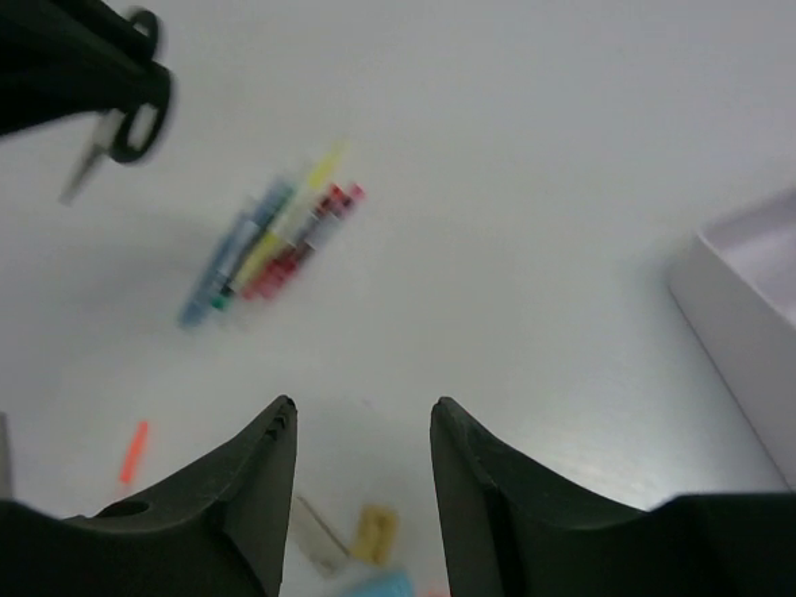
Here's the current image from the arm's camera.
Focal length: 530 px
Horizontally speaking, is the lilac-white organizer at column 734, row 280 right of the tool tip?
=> Yes.
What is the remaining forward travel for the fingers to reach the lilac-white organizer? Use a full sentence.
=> The lilac-white organizer lies ahead of the gripper tips, along the gripper axis, by 98 millimeters.
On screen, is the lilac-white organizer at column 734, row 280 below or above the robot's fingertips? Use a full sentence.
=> The lilac-white organizer at column 734, row 280 appears above the robot's fingertips in the photo.
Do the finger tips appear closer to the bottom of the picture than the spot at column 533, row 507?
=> No.
